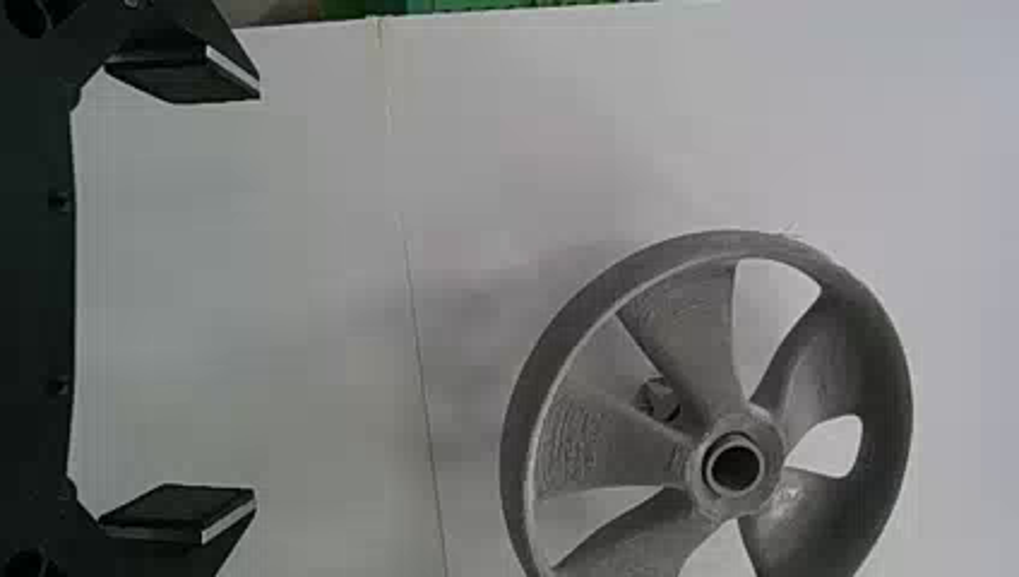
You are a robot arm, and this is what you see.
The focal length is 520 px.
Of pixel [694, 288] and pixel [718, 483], pixel [694, 288] is lower.
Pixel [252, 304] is 0 mm above the table.
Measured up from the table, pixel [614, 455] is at 108 mm.
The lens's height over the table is 397 mm.
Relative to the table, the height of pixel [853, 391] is 68 mm.
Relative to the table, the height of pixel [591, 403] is 105 mm.
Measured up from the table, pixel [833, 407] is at 68 mm.
